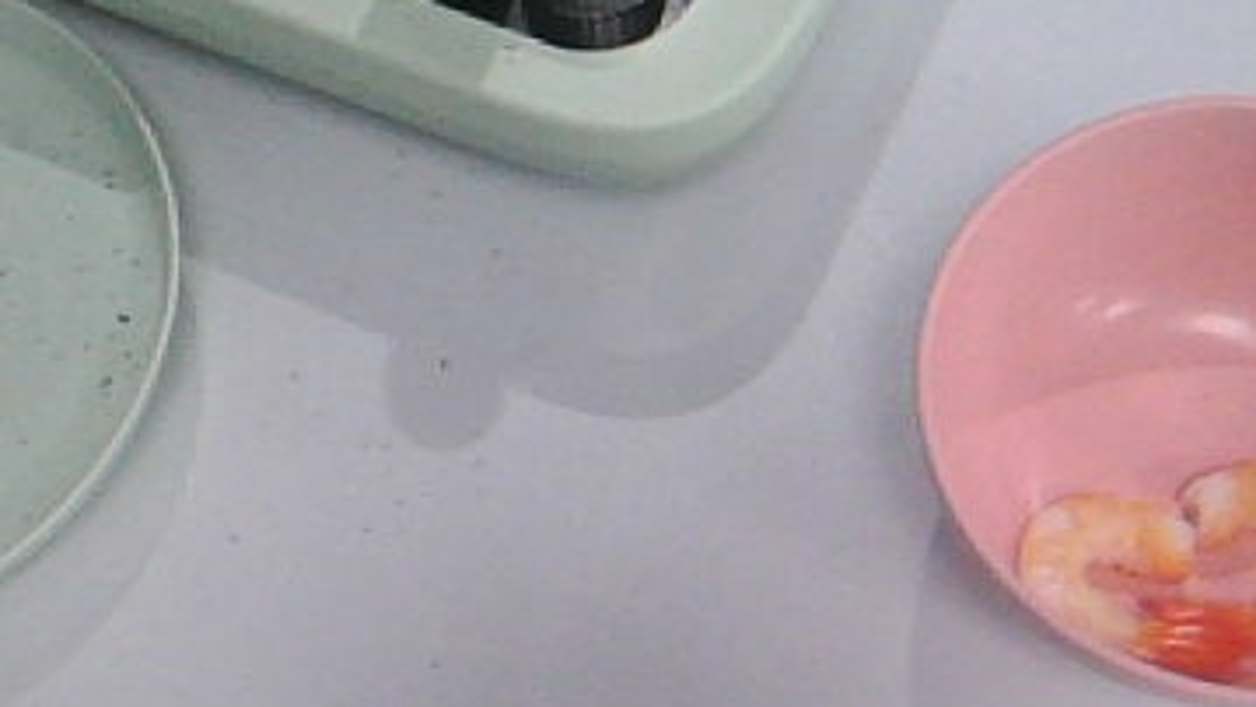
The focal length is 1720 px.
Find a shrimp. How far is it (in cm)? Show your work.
Position in the image: (1100, 540)
Endpoints: (1029, 521), (1161, 586)
Apparent size = √((1161 - 1029)² + (586 - 521)²) = 147 px
Physical size ≈ 3.2 cm
Distance = focal length × physical size / apparent size = 1720 × 3.2 / 147 = 37.4 cm
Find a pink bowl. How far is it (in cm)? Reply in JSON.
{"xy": [1215, 285], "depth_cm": 40.0}
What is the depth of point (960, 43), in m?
0.450
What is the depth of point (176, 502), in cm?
41.3
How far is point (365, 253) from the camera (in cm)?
43.4
